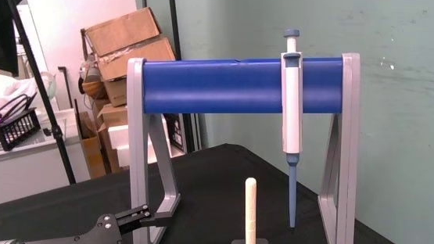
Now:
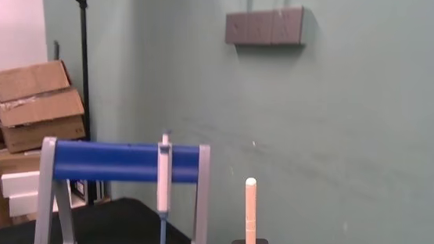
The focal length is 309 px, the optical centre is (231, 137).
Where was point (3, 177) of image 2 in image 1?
[109, 129]
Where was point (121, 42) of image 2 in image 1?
out of view
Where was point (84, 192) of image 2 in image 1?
[182, 143]
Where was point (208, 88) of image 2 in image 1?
[321, 3]
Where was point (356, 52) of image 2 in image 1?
out of view
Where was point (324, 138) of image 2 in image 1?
out of view
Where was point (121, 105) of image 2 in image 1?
[212, 46]
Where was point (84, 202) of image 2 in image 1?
[183, 152]
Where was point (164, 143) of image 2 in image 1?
[291, 52]
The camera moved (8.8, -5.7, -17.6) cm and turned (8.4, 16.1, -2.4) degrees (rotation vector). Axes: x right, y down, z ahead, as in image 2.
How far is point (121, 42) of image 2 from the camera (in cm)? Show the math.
Same point in image 1: out of view, so can't triangulate
Estimated depth ~ 147.2 cm
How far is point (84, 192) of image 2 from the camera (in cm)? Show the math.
Same point in image 1: (182, 143)
Lens distortion: small
With the camera's turn undone = (182, 143) rotated by (-8.4, -16.1, 2.4) degrees = (83, 187)
Disparity in y = 187 - 192 = -5 px, too small to triangulate
Estimated depth ~ 171.7 cm
